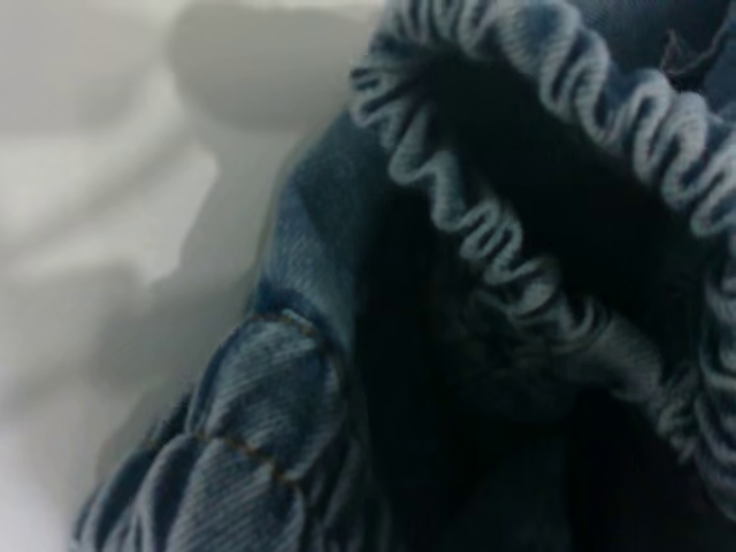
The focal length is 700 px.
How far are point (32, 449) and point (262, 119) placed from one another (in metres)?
0.070

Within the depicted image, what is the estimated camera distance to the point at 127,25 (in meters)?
0.116

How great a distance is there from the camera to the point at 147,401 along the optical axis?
0.411 ft

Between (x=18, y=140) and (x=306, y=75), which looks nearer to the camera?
(x=18, y=140)

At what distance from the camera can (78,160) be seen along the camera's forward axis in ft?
0.375

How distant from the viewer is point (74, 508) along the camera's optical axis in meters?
0.119

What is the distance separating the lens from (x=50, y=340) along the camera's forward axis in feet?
0.376

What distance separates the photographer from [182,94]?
0.124 m

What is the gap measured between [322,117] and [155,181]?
0.036m

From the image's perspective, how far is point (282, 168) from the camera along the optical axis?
137mm

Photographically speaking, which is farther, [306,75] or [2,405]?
[306,75]

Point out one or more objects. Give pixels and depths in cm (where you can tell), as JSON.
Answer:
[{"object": "ruffled waistband", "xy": [519, 252]}, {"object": "worktop", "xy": [104, 171], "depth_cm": 11.7}]

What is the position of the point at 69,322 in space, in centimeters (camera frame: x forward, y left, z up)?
(11.6, 5.0, -0.6)

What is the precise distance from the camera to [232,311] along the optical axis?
0.133m

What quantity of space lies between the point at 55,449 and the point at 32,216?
0.125 feet

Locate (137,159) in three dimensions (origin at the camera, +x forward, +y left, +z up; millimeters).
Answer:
(120, 40, 21)
